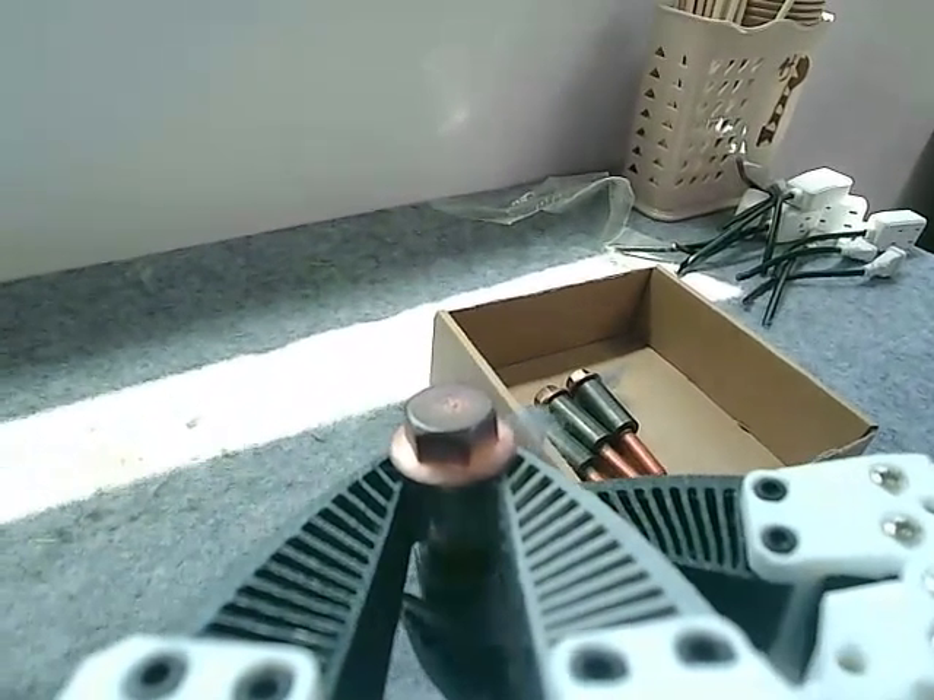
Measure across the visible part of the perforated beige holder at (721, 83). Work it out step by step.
True size ≈ 12.5 cm
Opposite edges: (640, 94), (787, 126)
Apparent size = √((787 − 640)² + (126 − 94)²) = 150 px
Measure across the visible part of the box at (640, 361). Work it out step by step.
True size ≈ 19.3 cm
Opposite edges: (481, 305), (869, 442)
Apparent size = √((869 − 481)² + (442 − 305)²) = 411 px
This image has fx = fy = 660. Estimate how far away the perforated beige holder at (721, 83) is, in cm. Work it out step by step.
Depth = focal length × true size ÷ apparent size = 660 × 12.5 ÷ 150 = 55.0 cm
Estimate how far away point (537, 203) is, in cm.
54.4
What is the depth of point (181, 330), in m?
0.37
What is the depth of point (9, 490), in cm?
27.8
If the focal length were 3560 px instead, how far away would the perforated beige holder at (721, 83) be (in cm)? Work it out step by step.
Depth = focal length × true size ÷ apparent size = 3560 × 12.5 ÷ 150 = 296.7 cm
